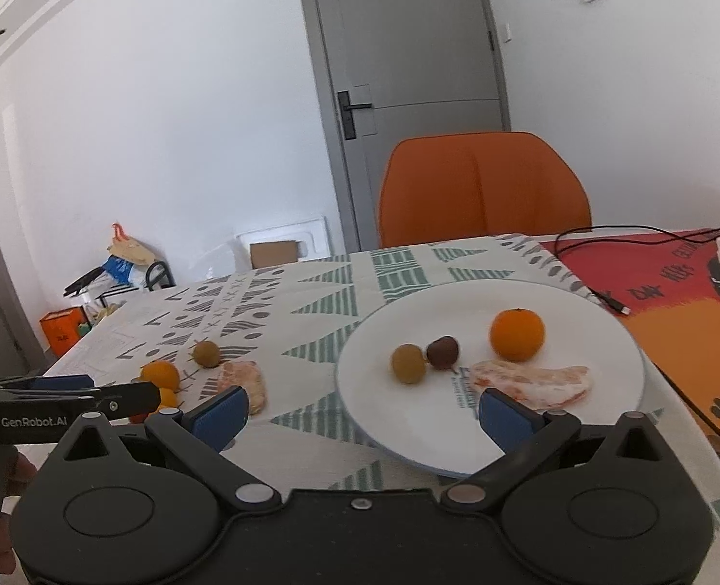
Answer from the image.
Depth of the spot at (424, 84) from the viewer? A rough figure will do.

Around 146cm.

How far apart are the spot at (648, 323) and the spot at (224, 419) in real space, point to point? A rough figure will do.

That's roughly 36cm.

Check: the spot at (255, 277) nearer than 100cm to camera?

yep

